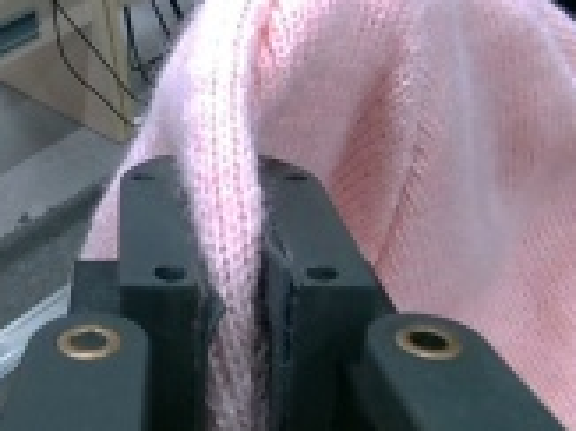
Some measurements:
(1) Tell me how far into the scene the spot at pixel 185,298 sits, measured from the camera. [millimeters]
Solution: Depth: 79 millimeters.
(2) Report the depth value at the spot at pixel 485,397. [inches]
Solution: Depth: 2.7 inches.
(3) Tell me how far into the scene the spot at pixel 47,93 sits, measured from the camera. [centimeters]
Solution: It's 185.0 centimeters away.
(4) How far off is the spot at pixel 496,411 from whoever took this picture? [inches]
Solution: That's 2.6 inches.
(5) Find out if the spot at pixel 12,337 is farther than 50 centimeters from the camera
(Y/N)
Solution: Y
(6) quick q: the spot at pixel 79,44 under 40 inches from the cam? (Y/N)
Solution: N
